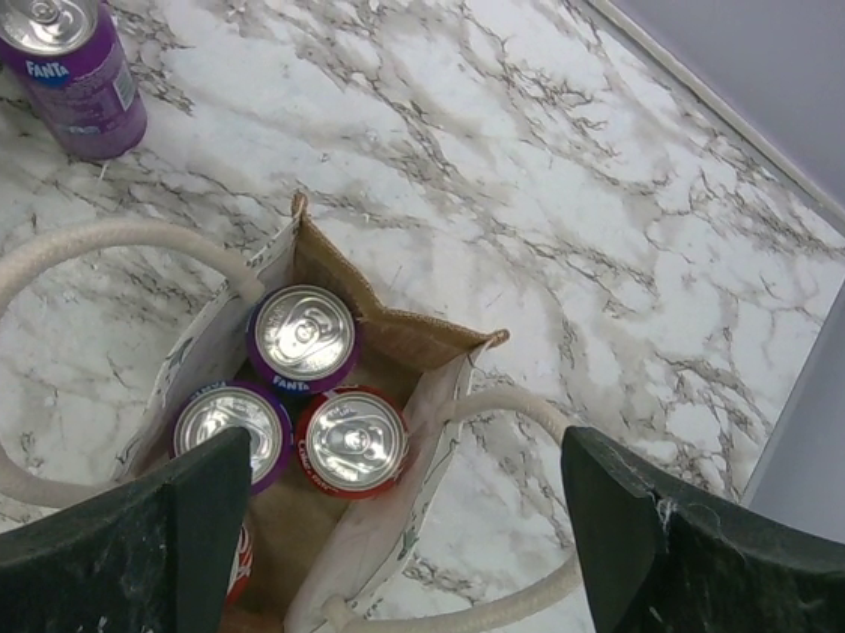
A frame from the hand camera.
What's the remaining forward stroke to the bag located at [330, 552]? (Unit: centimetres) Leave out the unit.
6.6
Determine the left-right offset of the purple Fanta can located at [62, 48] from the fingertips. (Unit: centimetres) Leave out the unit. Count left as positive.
19.3
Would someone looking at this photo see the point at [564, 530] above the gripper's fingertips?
no
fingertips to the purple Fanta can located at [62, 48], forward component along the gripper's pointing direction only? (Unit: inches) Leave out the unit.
10.2
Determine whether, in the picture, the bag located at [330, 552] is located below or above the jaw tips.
below
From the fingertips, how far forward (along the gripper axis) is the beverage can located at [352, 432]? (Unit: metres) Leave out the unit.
0.097
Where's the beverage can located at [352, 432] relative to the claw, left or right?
left
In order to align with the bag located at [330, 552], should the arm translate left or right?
left
